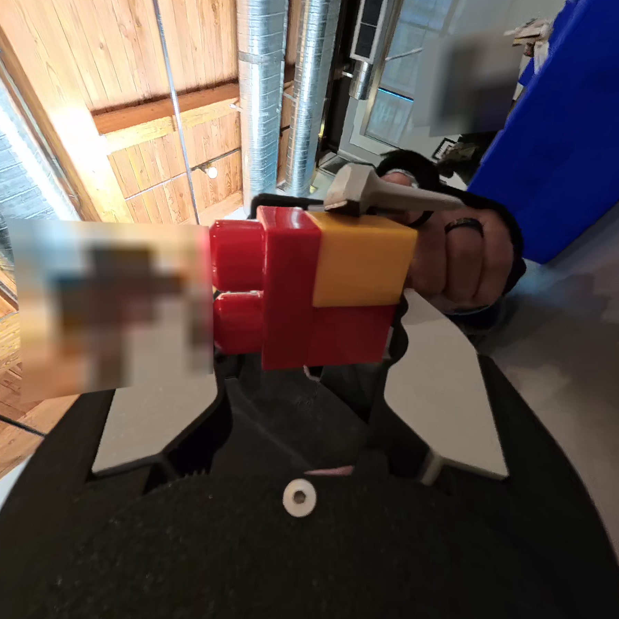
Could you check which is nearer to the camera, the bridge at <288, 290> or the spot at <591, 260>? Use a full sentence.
Looking at the bridge at <288, 290> and the spot at <591, 260>, what sits nearer the lens is the bridge at <288, 290>.

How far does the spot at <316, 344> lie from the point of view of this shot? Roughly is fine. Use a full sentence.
Along the camera's viewing axis, the spot at <316, 344> is 5 inches out.

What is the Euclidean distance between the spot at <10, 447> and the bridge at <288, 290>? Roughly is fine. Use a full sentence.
The straight-line distance between the spot at <10, 447> and the bridge at <288, 290> is 172 inches.

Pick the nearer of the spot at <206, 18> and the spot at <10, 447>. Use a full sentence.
For the spot at <206, 18> versus the spot at <10, 447>, closer to the camera is the spot at <206, 18>.

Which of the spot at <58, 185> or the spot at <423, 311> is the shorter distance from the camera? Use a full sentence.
Between the spot at <58, 185> and the spot at <423, 311>, the one that comes first in depth is the spot at <423, 311>.

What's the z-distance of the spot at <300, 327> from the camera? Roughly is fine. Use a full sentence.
From the lens, the spot at <300, 327> is about 4 inches away.

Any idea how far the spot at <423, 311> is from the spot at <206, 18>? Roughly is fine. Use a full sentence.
A string stretched from the spot at <423, 311> to the spot at <206, 18> would measure 142 inches.

